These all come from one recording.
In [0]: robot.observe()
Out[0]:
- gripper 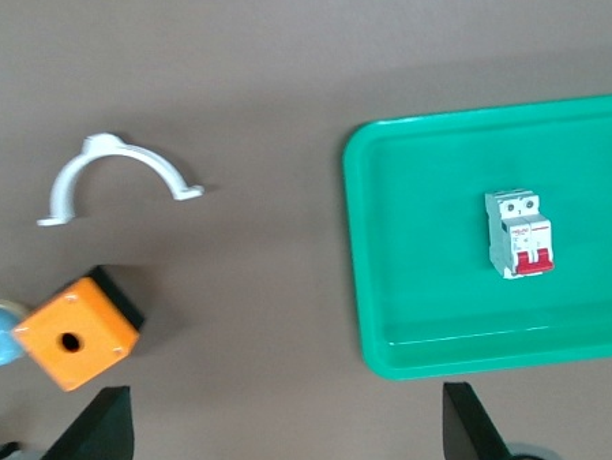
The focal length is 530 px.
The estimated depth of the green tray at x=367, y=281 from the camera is 505 mm.
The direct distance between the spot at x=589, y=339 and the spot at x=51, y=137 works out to 565 mm.
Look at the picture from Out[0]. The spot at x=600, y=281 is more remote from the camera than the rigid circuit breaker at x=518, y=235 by 82 mm.
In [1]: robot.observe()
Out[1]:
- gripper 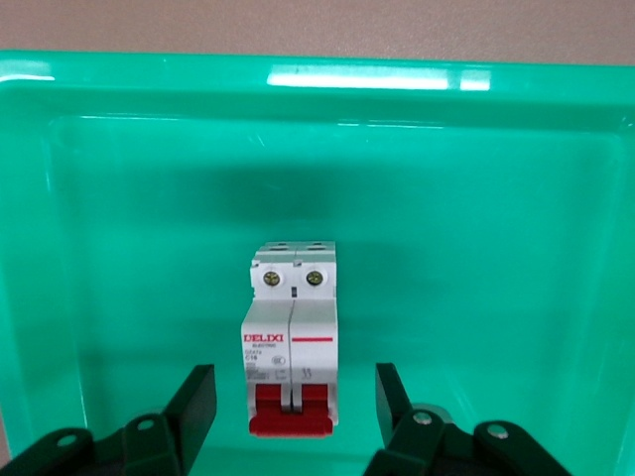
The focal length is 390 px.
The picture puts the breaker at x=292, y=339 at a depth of 144 mm.
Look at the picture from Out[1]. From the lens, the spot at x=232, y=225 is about 197 mm away.
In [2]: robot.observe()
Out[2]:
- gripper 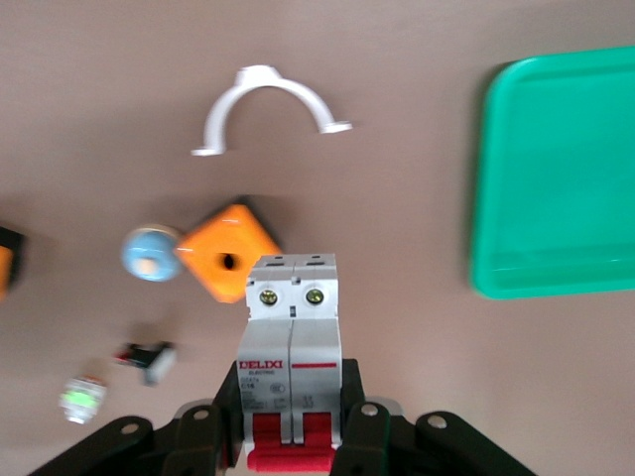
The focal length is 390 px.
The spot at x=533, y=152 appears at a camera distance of 406 mm.
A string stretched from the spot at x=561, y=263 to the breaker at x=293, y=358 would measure 446 mm.
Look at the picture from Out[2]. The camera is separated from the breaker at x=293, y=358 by 135 mm.
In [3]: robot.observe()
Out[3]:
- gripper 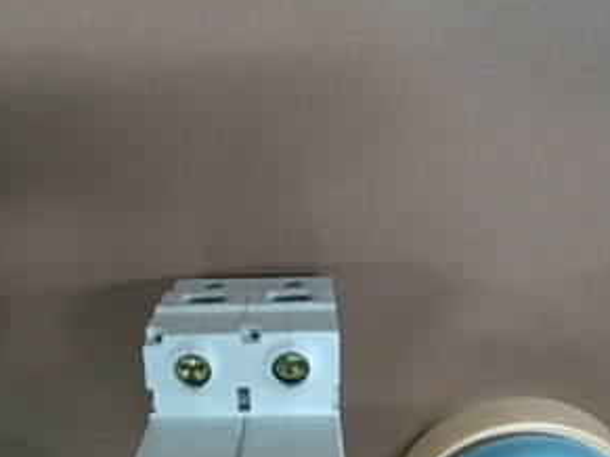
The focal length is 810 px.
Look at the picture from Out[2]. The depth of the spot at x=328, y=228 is 443 mm.
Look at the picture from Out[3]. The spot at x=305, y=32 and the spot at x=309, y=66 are 7 mm apart.
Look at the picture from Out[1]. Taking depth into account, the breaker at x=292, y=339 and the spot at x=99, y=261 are 126 mm apart.
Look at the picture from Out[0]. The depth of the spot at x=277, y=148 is 491 mm.
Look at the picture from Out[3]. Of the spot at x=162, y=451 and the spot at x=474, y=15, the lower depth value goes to the spot at x=162, y=451.
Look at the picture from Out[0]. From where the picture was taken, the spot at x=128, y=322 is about 518 mm away.
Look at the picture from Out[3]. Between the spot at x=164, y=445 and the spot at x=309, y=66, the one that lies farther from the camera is the spot at x=309, y=66.
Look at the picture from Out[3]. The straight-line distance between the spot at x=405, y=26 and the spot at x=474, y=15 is 15 mm.
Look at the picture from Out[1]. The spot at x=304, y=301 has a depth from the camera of 161 mm.
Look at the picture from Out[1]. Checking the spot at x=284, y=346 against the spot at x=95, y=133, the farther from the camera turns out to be the spot at x=95, y=133.
